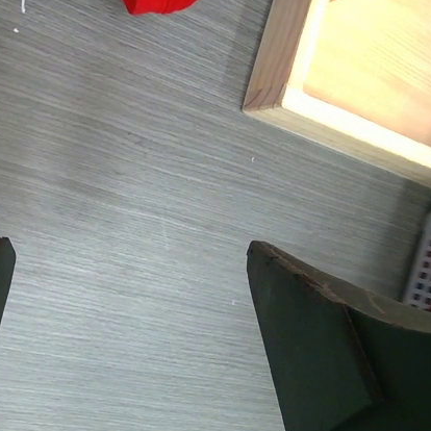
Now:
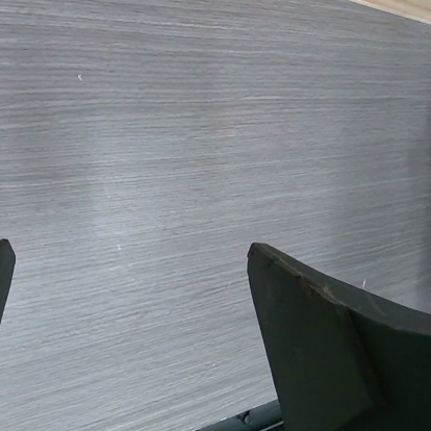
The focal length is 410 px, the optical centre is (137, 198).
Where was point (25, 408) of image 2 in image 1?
[114, 410]
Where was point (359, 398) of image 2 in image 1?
on the gripper
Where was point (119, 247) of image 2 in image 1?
[233, 302]
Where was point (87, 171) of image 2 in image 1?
[233, 232]
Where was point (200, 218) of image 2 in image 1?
hidden
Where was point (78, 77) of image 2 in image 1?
[251, 159]
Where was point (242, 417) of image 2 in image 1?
out of view
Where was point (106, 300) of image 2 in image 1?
[208, 343]
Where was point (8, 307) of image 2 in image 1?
[137, 318]
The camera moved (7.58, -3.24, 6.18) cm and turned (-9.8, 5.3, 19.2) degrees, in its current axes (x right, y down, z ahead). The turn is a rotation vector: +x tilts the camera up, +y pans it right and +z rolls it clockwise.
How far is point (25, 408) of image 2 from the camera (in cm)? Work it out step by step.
Match in image 1: (114, 410)
Lens distortion: small
Without the rotation = (114, 410) rotated by (9.8, -5.3, -19.2) degrees = (135, 331)
Parallax in x = 135 - 25 = 110 px
Pixels from centre = 135 - 137 = -2 px
Depth = (focal length · move right - pixels from centre · move ahead) / parallax = (410 · 7.58 - (-2) · 6.18) / 110 = (3107.8 - (-12.36)) / 110 = 3120.16 / 110 = 28.4 cm
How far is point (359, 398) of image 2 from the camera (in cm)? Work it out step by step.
Match in image 1: it moves with the camera, so can't triangulate
Depth ≈ 7.6 cm
